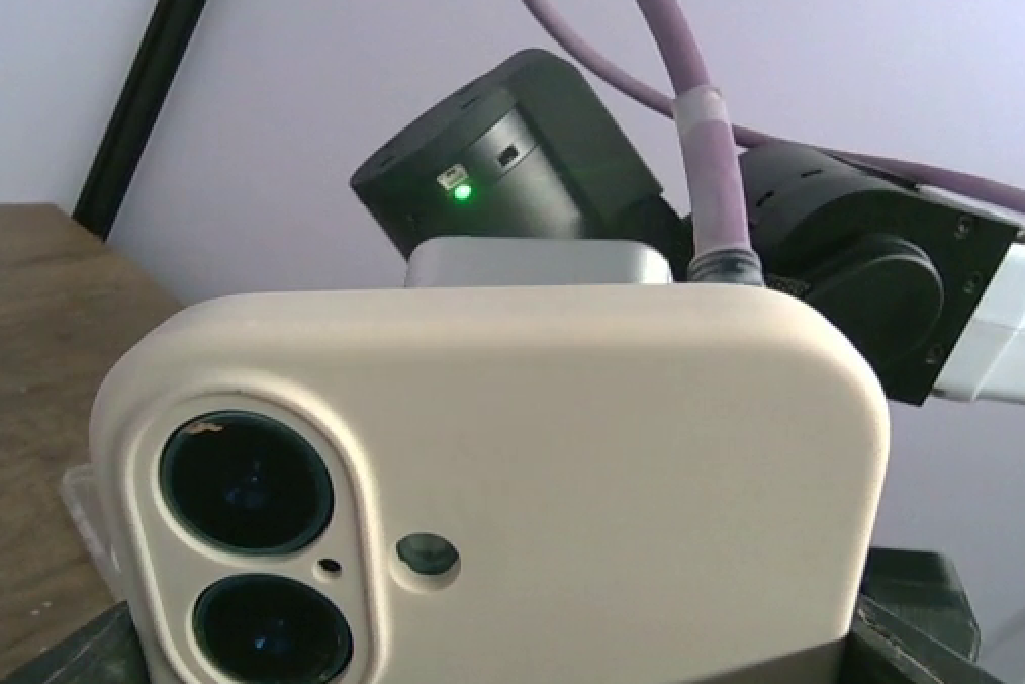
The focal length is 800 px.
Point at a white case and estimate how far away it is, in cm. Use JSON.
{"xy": [649, 462], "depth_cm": 7.4}
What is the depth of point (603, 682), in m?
0.085
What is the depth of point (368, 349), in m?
0.070
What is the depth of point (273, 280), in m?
0.799
